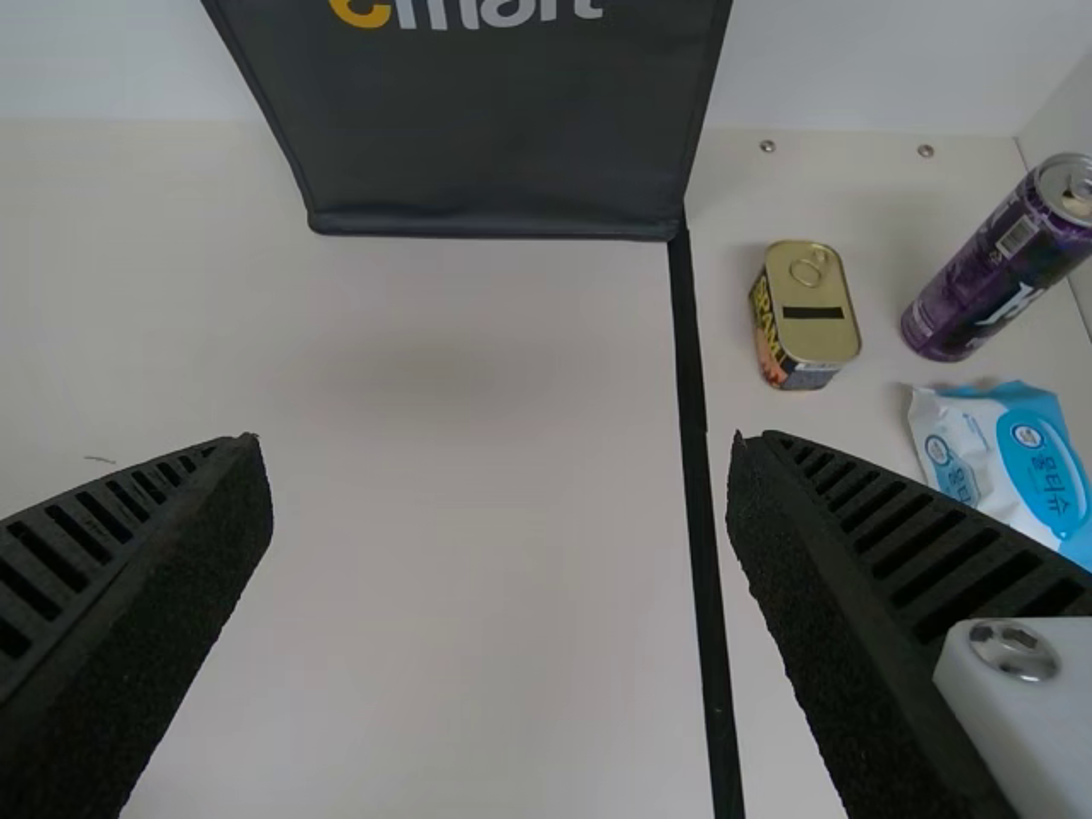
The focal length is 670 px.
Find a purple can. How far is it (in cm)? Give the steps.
Position in the image: (1005, 260)
Edges: (977, 228), (1042, 294)
Apparent size = sqrt((1042 - 977)**2 + (294 - 228)**2) = 93 px
Real size ~ 5.5 cm
Distance from the camera = focal length * real size / apparent size = 670 * 5.5 / 93 = 39.6 cm
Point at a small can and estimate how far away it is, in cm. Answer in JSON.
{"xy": [806, 314], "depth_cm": 46.0}
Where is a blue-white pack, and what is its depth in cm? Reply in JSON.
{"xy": [1007, 458], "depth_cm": 40.8}
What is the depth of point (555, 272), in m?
0.528
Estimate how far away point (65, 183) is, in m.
0.559
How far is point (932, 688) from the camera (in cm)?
6.4
